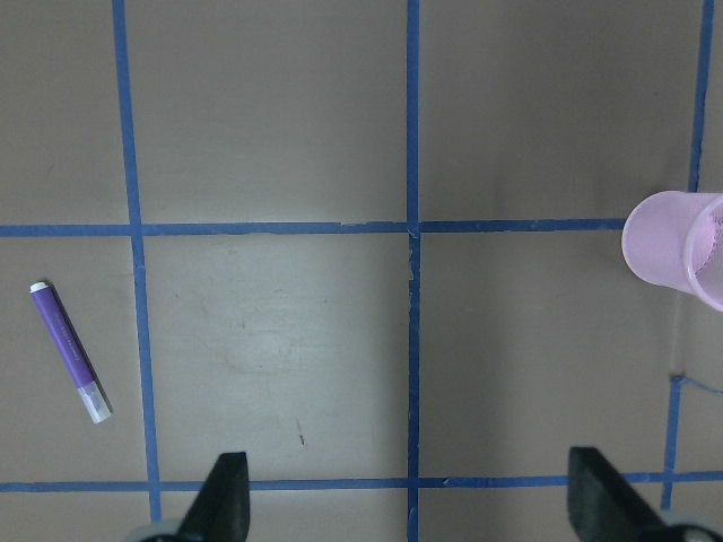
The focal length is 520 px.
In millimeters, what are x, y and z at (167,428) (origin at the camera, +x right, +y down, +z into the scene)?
(-182, 143, 483)

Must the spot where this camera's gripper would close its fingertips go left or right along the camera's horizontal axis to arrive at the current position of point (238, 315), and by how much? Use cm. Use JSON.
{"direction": "left", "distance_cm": 12.5}

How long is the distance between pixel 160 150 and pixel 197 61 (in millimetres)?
80

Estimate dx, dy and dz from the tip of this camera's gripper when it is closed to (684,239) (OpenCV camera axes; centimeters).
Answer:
(21.1, -8.1, 20.5)

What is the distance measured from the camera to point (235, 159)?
44.7cm

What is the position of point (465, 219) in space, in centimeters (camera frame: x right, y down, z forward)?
(8.8, -4.7, 45.6)

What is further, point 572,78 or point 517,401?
point 517,401

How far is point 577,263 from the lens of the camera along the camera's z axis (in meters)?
0.462

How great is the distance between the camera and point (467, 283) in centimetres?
46.5

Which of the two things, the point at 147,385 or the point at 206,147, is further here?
the point at 147,385

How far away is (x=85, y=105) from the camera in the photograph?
0.440 metres

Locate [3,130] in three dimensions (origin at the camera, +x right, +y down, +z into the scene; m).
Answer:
(-0.306, -0.121, 0.443)

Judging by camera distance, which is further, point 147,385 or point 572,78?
point 147,385

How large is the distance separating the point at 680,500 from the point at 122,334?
54.4 centimetres

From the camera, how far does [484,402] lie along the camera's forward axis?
1.580 ft

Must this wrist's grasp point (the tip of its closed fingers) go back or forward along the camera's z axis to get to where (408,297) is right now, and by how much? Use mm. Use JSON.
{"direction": "forward", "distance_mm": 306}

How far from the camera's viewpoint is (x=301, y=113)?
0.442 m

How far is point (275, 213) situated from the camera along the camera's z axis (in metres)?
0.455

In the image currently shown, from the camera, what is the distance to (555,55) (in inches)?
17.20

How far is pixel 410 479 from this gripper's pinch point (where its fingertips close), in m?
0.360

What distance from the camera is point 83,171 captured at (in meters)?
0.448

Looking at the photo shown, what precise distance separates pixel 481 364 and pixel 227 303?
235 millimetres

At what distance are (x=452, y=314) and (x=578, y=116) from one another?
20.0 centimetres

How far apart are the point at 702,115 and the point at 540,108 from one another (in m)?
0.139

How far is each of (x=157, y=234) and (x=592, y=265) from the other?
38.3 cm
